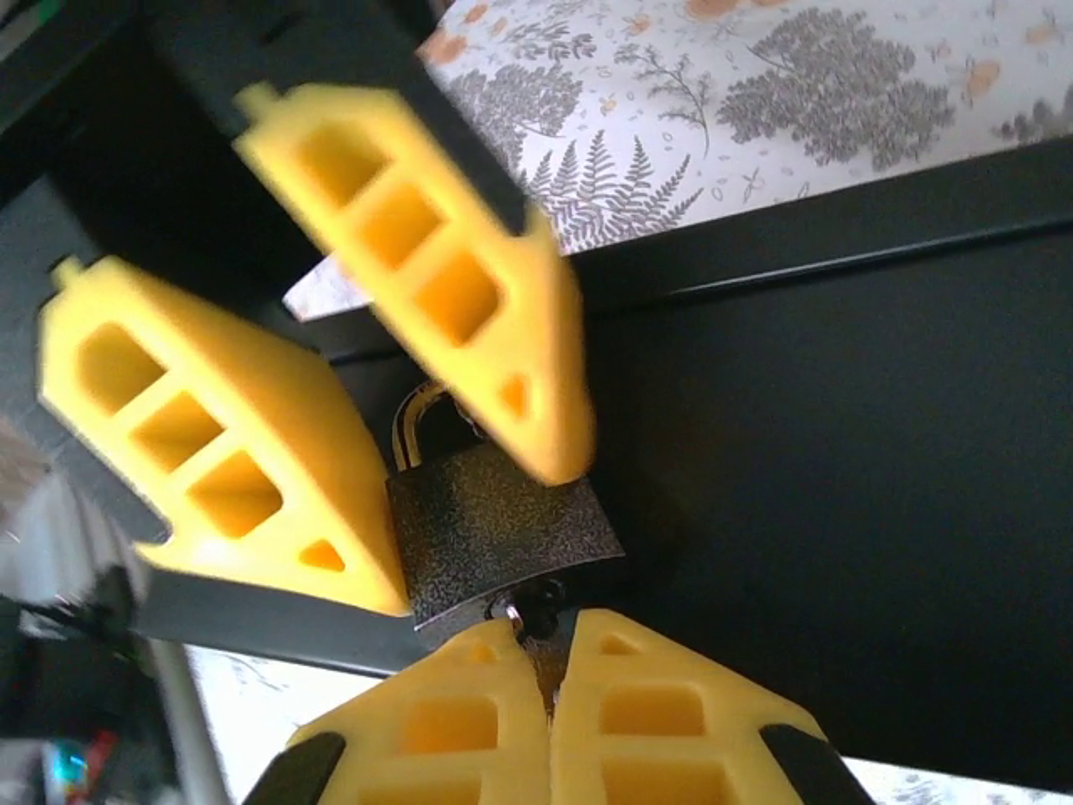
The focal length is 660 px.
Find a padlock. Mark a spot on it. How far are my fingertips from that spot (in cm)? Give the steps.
Where the fingertips would meet: at (549, 651), depth ≈ 9.3 cm
Padlock: at (493, 544), depth ≈ 9.6 cm
Ahead = object depth − fingertip depth = 9.6 − 9.3 = 0.3 cm
Right of the fingertips ≈ -0.8 cm
Down from the fingertips ≈ -1.5 cm
Total distance = √(ahead² + right² + down²) = √(0.3² + (-0.8)² + (-1.5)²) = 1.7 cm
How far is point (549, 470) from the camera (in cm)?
9.3
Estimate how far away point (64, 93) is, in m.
0.086
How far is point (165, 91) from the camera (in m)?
0.094
